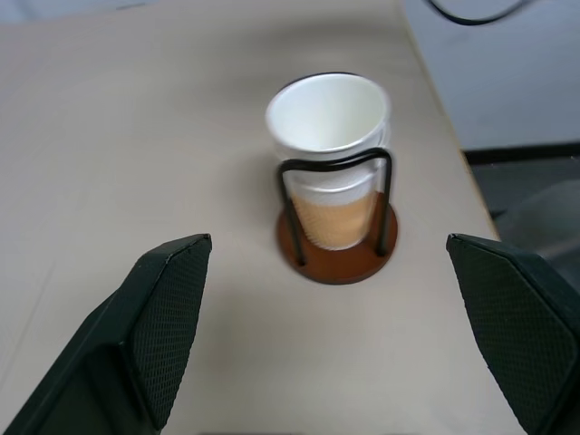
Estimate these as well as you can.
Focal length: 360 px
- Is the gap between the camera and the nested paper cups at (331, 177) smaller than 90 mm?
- No.
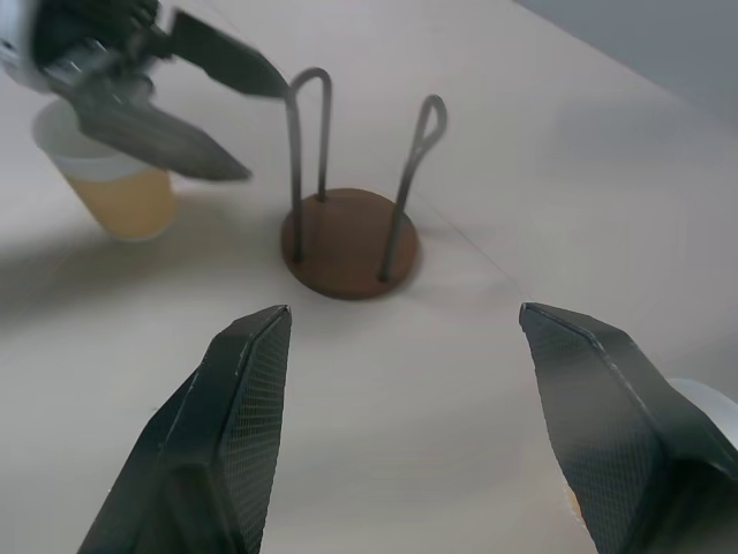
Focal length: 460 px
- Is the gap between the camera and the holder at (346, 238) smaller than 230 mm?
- No.
